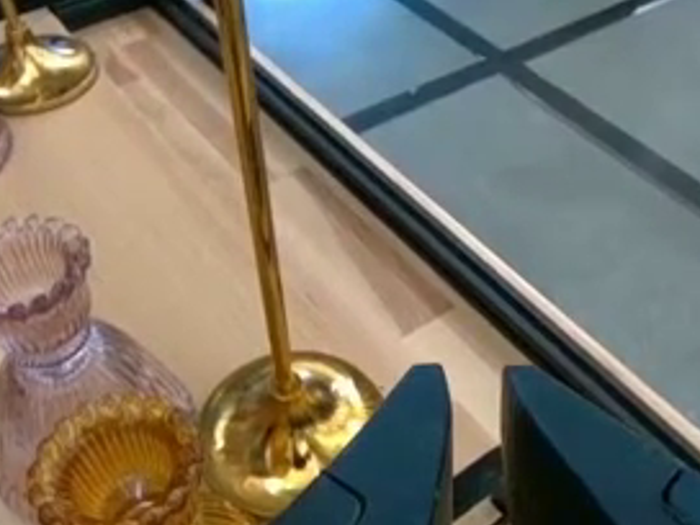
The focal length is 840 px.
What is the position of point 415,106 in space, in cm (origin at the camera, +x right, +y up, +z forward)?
(17.2, 39.7, 213.2)

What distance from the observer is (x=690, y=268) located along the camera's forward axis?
1.706 metres

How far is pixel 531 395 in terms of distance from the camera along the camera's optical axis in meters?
0.094

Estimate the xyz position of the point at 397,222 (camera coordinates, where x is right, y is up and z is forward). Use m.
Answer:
(0.034, 0.027, 0.570)

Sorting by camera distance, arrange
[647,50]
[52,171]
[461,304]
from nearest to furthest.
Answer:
[52,171]
[461,304]
[647,50]

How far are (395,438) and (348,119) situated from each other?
205.1 centimetres

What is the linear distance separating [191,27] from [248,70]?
0.595m

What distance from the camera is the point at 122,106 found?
434 millimetres

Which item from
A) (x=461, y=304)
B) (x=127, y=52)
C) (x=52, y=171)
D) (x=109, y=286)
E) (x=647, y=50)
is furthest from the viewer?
(x=647, y=50)

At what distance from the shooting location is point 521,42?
7.635ft

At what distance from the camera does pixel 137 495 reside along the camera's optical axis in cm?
19.5

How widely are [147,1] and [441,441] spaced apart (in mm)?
776

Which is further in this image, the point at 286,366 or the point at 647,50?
the point at 647,50

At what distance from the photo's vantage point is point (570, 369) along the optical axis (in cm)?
47.9

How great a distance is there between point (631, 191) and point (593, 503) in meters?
1.925

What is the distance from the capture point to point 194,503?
201 millimetres

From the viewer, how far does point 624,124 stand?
80.63 inches

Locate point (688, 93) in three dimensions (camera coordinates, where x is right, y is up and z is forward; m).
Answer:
(0.892, 0.444, 2.135)

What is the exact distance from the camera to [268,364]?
0.995ft

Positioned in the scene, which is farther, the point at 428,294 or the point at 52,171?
the point at 428,294

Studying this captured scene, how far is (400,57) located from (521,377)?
2.274 metres

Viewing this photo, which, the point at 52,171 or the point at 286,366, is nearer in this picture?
the point at 286,366

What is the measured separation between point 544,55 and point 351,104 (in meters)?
0.574
